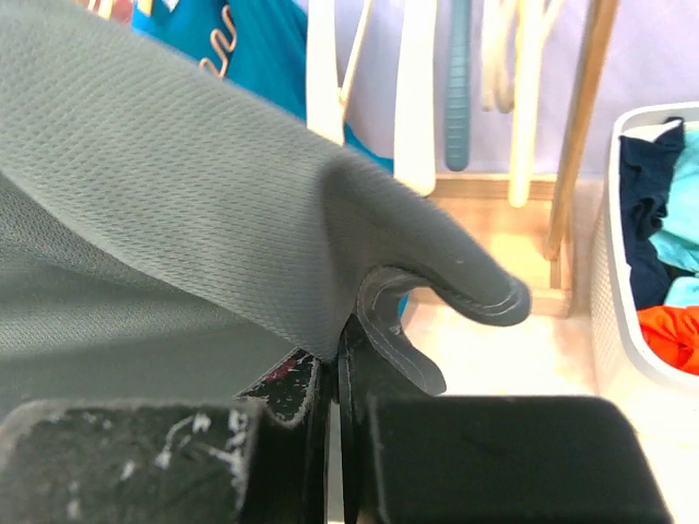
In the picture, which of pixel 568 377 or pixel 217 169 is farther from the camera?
pixel 568 377

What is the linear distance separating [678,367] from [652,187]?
0.213 meters

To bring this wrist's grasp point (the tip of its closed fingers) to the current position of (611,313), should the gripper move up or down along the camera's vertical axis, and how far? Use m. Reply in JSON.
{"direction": "down", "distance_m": 0.033}

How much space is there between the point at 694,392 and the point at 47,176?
45.1 cm

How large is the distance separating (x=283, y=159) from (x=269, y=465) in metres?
0.066

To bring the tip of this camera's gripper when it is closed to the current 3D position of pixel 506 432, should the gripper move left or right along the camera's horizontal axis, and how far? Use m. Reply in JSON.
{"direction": "right", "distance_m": 0.016}

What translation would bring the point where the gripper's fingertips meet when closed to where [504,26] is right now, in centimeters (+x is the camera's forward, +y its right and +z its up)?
(8.9, 9.0, 15.4)

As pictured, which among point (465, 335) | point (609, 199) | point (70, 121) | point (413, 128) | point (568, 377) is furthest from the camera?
point (465, 335)

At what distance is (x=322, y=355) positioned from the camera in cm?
10.3

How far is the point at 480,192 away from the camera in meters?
0.748

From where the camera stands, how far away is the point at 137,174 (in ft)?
0.277

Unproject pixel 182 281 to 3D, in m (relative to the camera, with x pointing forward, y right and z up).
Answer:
(0.088, -0.034, -0.003)

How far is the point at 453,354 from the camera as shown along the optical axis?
0.611 m

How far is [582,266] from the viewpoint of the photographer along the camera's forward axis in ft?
2.105

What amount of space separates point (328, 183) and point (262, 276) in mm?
24

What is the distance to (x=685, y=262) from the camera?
515 millimetres

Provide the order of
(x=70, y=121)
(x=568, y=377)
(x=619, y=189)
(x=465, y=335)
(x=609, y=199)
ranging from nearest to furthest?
(x=70, y=121) < (x=609, y=199) < (x=619, y=189) < (x=568, y=377) < (x=465, y=335)

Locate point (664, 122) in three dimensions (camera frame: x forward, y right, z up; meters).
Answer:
(0.541, 0.403, 0.183)

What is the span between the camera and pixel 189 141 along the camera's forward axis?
86 millimetres

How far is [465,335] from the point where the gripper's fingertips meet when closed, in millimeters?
511

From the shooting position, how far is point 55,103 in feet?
0.266

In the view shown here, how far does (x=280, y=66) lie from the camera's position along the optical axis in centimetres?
58.6

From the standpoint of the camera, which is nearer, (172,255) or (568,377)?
(172,255)

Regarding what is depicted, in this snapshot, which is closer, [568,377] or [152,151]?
[152,151]

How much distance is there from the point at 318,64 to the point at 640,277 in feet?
1.397

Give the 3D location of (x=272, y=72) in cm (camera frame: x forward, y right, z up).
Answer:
(56.8, -10.3, 25.8)
